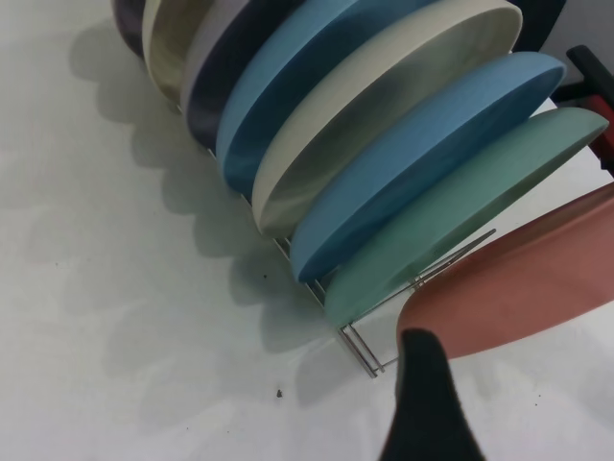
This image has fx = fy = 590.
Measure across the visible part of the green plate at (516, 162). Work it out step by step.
Physical size ≈ 16.5 cm
Edges: (325, 305), (585, 110)
Apparent size = sqrt((585 - 325)^2 + (305 - 110)^2) = 325 px
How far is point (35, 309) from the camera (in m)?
0.322
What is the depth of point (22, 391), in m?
0.303
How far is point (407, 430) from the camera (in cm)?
8.8
